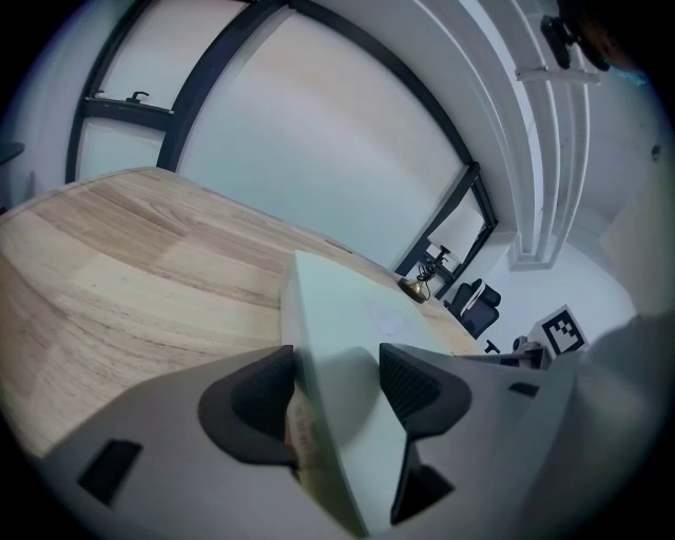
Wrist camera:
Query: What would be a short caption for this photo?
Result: Gripper holding a pale box-like object
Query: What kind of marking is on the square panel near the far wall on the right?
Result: A black-and-white blocky marker pattern
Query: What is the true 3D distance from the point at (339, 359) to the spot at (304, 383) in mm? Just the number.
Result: 26
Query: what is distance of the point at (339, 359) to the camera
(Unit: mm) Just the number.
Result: 94
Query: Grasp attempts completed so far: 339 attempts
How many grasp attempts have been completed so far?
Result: 339 attempts
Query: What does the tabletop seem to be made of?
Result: The tabletop seems to be made of light-coloured wood.
